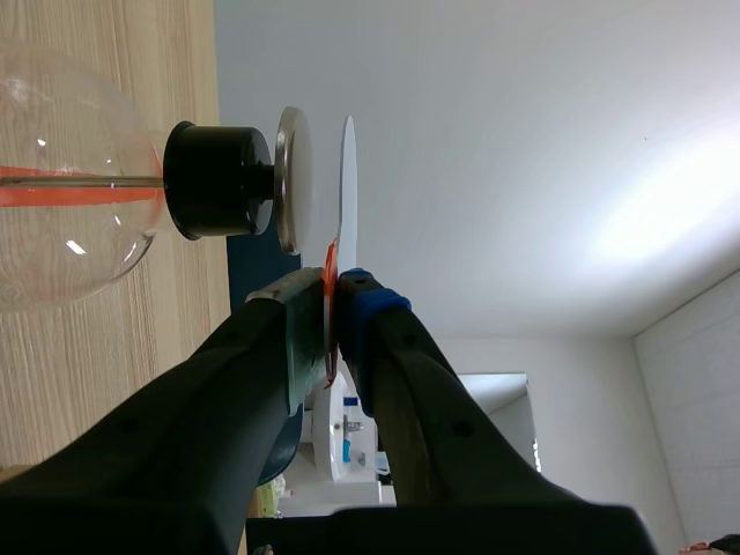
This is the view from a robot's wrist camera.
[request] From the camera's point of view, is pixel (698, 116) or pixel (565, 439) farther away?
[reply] pixel (565, 439)
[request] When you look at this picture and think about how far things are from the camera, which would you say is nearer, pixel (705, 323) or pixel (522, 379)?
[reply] pixel (705, 323)
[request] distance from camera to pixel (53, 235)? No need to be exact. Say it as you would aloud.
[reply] fourteen centimetres
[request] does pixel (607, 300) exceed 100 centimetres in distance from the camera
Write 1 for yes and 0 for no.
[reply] 1
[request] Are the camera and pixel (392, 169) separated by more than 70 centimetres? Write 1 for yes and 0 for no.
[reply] 1
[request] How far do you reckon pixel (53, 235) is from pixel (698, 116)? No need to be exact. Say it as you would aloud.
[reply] one hundred sixty centimetres
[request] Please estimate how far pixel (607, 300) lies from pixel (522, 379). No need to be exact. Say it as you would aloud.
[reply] seventy-two centimetres
